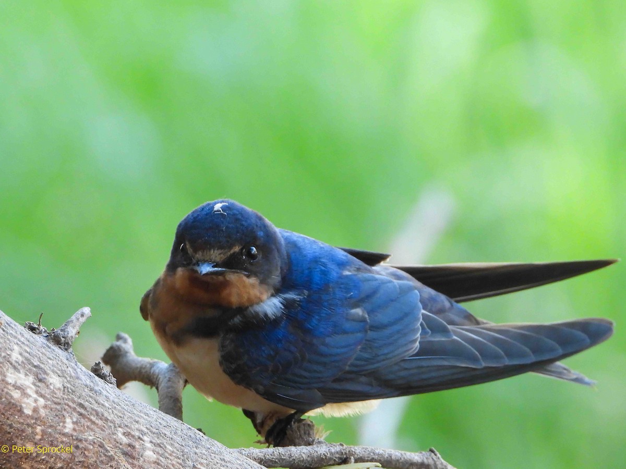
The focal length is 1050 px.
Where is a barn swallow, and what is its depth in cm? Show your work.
Position in the image: (339, 319)
Edge pixels: (140, 308), (606, 338)
Span in the image = sqrt((606 - 140)**2 + (338 - 308)**2) = 467 px
Real span ~ 13.0 cm
Depth = focal length * real span / span in the image = 1050 * 13.0 / 467 = 29.2 cm
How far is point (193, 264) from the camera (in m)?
0.267
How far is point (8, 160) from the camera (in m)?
0.348
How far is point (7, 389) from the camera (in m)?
0.189
